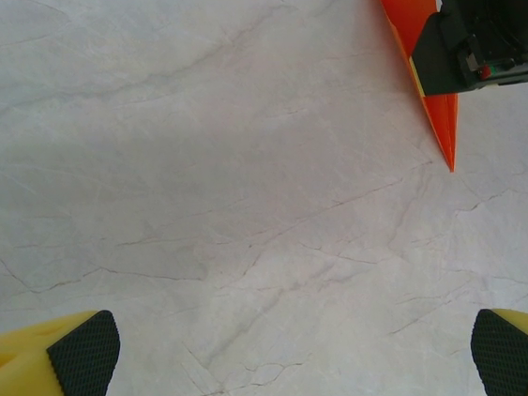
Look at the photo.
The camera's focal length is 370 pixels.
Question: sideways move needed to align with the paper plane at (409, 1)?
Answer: 10.3 centimetres to the right.

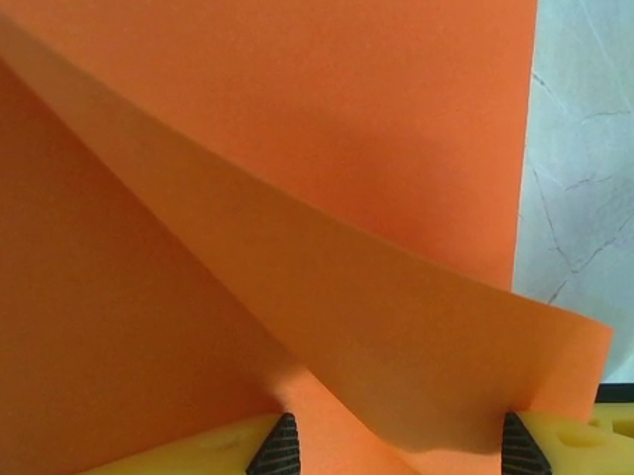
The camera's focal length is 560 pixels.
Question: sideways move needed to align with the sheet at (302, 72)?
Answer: 1.3 centimetres to the left.

